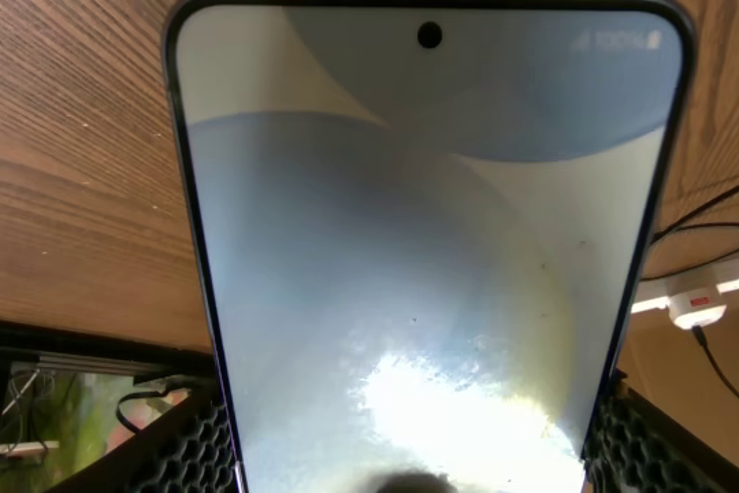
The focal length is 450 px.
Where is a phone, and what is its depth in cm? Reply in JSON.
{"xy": [426, 138], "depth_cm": 6.6}
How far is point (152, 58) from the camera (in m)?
0.14
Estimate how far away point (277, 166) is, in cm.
6.7
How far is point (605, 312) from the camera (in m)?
0.08
